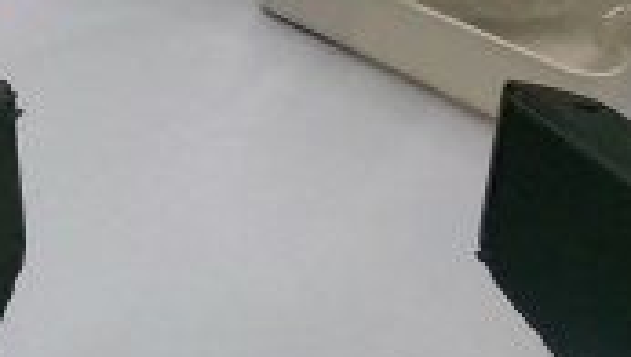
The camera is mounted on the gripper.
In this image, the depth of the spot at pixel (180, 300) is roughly 12.4 in.
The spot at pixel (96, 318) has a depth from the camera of 11.8 in.
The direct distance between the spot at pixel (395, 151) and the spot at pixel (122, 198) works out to 5.6 in.
